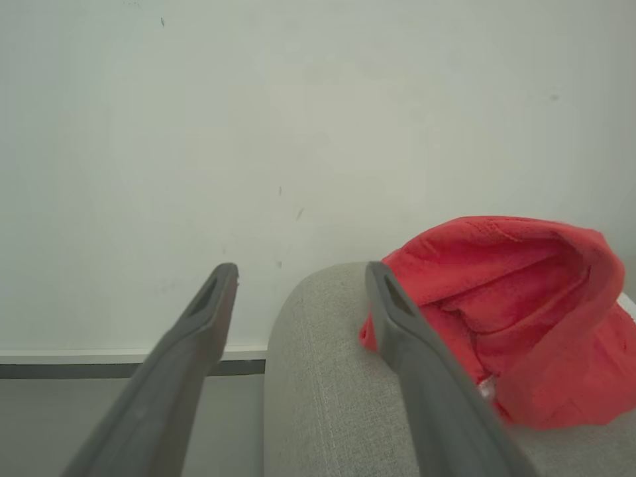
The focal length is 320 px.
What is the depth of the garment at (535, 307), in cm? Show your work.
Physical size ≈ 13.5 cm
Edges: (469, 217), (616, 416)
Size in pixels = sqrt((616 - 469)^2 + (416 - 217)^2) = 247 px
Distance = focal length * physical size / size in pixels = 320 * 13.5 / 247 = 17.5 cm
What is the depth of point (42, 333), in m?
0.55
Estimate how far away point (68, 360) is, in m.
0.56
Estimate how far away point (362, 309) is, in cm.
30.9
